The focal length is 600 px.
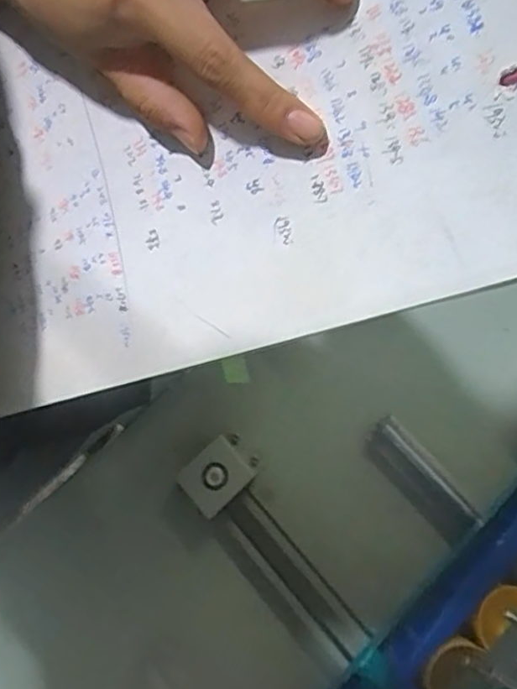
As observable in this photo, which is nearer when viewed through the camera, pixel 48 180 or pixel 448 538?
pixel 48 180

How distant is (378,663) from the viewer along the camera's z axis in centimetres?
61.9

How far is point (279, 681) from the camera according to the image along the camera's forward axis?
67.3 centimetres

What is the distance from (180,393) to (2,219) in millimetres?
450

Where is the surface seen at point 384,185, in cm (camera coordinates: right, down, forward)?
(4.4, -5.6, 20.4)

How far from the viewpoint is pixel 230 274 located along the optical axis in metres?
0.242

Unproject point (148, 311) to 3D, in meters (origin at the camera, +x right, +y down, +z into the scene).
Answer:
(-0.048, -0.015, 0.264)

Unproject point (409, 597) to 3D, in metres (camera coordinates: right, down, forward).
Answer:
(0.159, 0.261, 0.673)

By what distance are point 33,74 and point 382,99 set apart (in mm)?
188

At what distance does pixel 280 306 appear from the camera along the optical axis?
0.753ft

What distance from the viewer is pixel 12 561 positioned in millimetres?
711

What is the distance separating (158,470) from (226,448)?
102 mm

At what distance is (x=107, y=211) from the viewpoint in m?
0.272

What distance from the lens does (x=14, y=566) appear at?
0.711m

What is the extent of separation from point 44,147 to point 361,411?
1.703 ft

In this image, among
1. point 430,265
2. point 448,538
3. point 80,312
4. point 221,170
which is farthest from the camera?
point 448,538

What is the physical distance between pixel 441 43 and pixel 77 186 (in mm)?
177

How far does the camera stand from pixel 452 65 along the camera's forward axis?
0.604 feet

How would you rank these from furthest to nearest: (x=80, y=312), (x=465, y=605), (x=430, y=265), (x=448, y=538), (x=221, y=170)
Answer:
(x=448, y=538)
(x=465, y=605)
(x=80, y=312)
(x=221, y=170)
(x=430, y=265)

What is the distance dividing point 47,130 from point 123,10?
0.102 m

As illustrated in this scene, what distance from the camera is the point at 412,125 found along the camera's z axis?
0.639 feet

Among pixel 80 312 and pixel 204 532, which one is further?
pixel 204 532

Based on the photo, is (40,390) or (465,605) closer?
(40,390)
